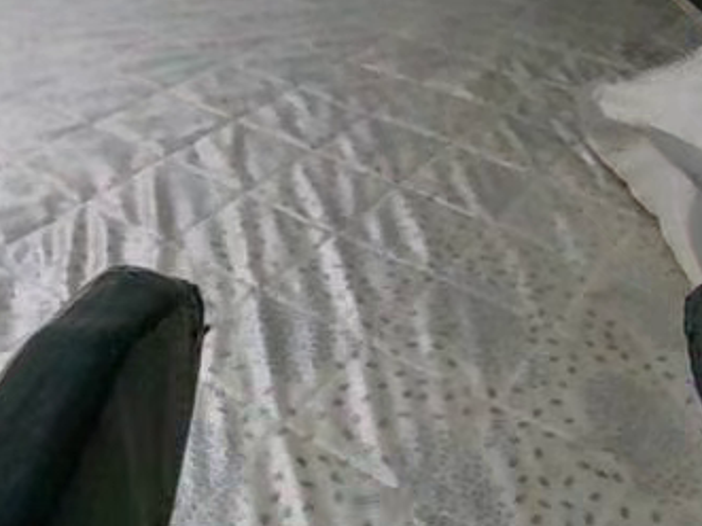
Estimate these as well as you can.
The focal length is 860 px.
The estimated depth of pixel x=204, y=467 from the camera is 0.52 m.
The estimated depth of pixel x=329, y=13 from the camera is 1.03 m.
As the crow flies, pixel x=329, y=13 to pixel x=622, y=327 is 0.56 m.
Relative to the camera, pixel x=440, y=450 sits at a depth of 0.54 m.
